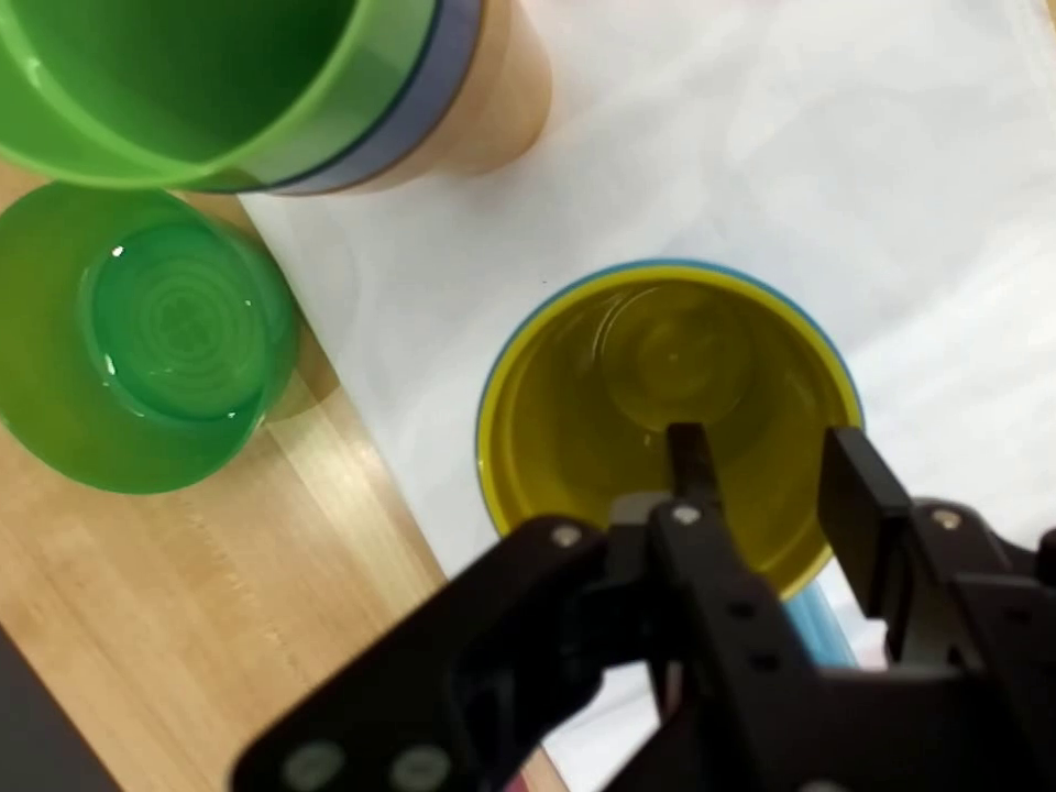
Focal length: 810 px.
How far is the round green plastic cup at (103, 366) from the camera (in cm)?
32.1
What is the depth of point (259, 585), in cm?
37.2
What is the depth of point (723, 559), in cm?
11.2
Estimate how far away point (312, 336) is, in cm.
34.2
